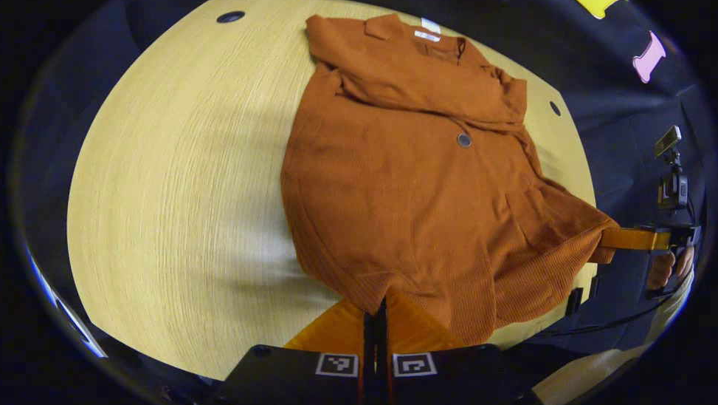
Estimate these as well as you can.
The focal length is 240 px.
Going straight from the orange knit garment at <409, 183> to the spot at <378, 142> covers 6.8 centimetres.
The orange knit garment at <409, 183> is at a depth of 27.1 centimetres.
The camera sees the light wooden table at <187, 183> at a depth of 21.6 centimetres.
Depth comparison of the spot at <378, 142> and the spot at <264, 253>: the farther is the spot at <378, 142>.
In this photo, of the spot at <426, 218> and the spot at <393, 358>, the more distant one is the spot at <426, 218>.
